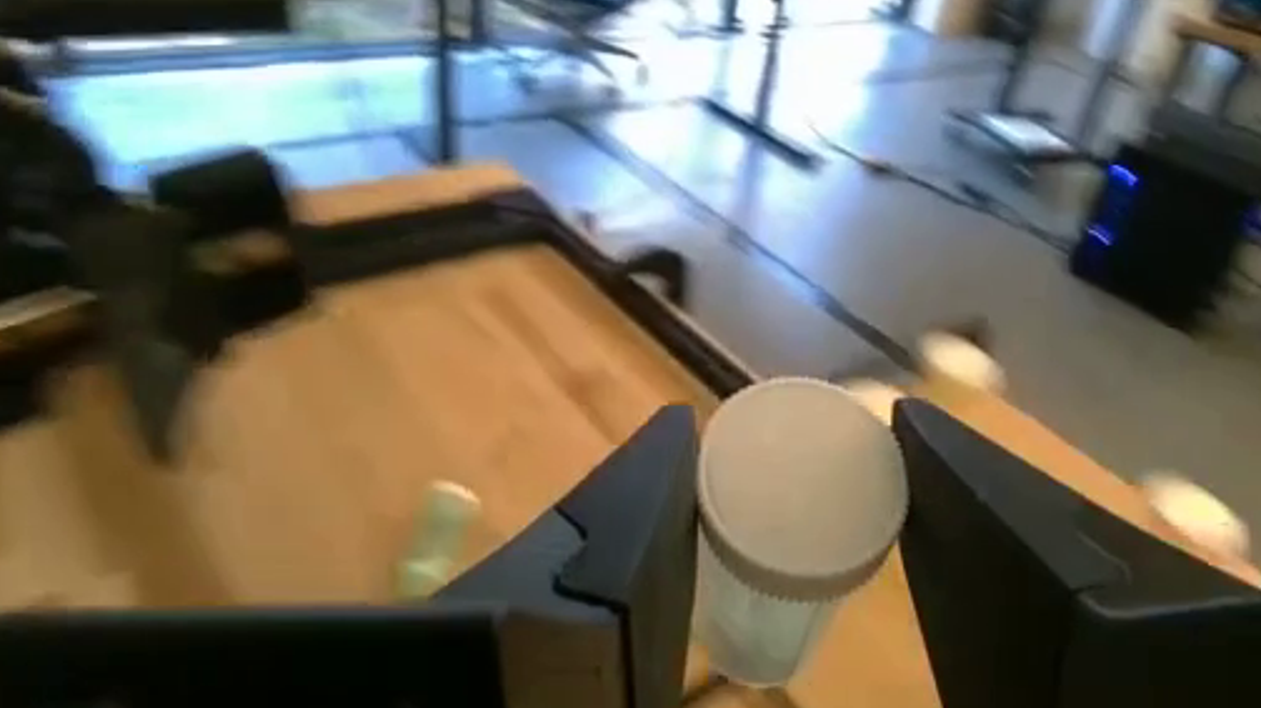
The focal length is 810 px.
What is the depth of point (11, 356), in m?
0.220
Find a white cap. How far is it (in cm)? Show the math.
Pixel: (799, 466)
Endpoints: (803, 381), (803, 599)
Span in pixels = 599 - 381 = 218 px
Real span ~ 2.6 cm
Distance from the camera = focal length * real span / span in pixels = 810 * 2.6 / 218 = 9.7 cm
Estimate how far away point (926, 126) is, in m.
3.798
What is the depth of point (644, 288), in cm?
69.2
